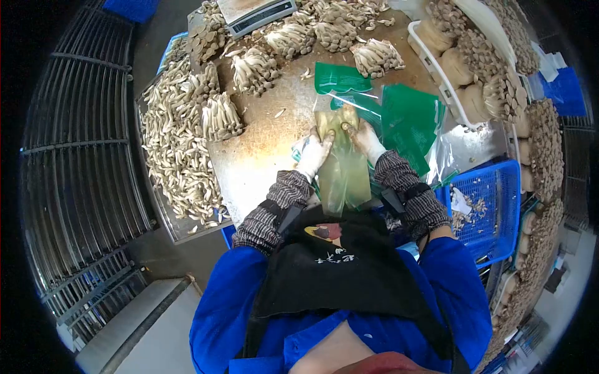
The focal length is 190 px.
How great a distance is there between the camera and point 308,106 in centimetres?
57.8

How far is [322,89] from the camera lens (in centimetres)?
55.8

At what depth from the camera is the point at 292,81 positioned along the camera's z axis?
0.567m

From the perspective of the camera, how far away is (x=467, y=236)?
82.0cm

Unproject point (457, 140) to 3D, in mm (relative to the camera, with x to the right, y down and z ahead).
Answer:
(557, -174, 550)

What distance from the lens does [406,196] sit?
388 mm

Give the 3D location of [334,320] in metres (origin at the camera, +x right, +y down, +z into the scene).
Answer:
(0.029, 0.157, 0.182)

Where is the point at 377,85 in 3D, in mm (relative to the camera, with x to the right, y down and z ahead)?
(226, -340, 548)

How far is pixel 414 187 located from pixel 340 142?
238mm

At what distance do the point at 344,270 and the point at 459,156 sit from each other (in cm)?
63.6

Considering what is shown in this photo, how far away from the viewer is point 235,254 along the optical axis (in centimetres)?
33.6

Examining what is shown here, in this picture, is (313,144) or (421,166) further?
(421,166)

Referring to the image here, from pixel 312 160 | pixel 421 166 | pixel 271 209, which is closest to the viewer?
pixel 271 209

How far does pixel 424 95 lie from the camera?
544 millimetres

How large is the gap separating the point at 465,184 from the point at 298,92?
0.946 metres

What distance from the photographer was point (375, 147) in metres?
0.451

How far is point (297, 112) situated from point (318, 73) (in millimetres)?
155

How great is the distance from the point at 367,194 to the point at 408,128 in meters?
0.271

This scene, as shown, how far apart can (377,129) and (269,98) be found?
36.9 centimetres

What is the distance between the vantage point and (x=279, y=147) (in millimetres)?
603

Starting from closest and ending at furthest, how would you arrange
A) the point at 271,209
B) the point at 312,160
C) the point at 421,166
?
the point at 271,209, the point at 312,160, the point at 421,166

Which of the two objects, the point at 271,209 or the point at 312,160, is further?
the point at 312,160

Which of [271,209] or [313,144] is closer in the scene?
[271,209]
